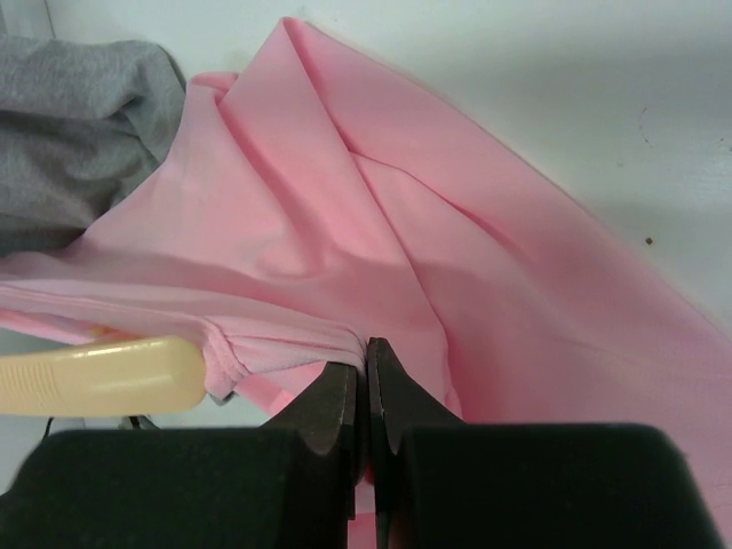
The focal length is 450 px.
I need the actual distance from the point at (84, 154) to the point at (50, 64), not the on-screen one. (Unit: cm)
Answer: Just about 7.3 cm.
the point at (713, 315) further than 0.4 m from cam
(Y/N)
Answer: N
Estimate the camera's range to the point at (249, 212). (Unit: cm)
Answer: Close to 23.8 cm.
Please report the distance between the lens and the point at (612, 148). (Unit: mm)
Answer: I'd say 154 mm.
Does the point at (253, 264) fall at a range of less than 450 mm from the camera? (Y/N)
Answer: Y
